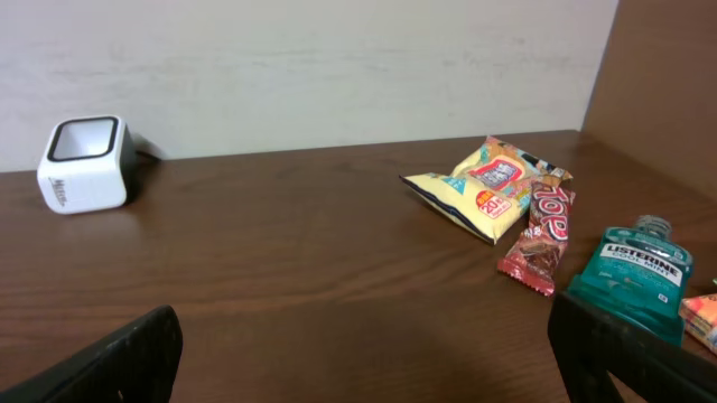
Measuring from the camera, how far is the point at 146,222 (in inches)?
16.70

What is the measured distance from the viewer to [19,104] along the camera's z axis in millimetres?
500

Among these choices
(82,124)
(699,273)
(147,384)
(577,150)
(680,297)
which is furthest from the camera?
(577,150)

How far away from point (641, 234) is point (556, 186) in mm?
138

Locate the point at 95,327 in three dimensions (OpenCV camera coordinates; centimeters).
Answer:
(-21.4, 10.5, 29.7)

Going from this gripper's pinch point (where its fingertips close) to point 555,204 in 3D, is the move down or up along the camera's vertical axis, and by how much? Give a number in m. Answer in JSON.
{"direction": "up", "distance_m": 0.030}

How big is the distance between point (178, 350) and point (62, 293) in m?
0.32

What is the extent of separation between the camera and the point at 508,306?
1.034 ft

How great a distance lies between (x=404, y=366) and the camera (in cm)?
26.8

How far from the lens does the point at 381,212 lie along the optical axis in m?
0.45

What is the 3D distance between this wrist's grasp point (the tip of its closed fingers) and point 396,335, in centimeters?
21.2

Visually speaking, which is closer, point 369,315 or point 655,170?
point 369,315

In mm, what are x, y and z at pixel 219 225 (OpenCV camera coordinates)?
(-159, 30, 424)

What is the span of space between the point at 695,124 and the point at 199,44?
0.68 metres

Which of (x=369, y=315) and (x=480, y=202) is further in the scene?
(x=480, y=202)

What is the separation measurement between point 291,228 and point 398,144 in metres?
0.29

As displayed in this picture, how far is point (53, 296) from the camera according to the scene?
325 mm

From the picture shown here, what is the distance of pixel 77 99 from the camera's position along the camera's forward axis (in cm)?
50.8

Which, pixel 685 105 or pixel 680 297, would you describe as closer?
pixel 680 297

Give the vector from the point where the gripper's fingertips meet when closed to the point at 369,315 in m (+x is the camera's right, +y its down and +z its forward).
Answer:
(0.012, 0.063, 0.215)

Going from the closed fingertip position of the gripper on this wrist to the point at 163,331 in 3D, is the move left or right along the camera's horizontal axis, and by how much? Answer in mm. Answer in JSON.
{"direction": "left", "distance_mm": 46}

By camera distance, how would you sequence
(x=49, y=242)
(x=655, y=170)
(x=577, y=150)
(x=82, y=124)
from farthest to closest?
(x=577, y=150)
(x=655, y=170)
(x=82, y=124)
(x=49, y=242)

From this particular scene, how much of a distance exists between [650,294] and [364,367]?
232 mm

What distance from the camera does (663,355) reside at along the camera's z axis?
6.3 cm

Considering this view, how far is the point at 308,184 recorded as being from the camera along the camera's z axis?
51.0 centimetres

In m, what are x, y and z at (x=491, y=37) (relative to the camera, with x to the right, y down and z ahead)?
(0.214, -0.256, 0.570)

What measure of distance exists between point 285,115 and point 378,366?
418 millimetres
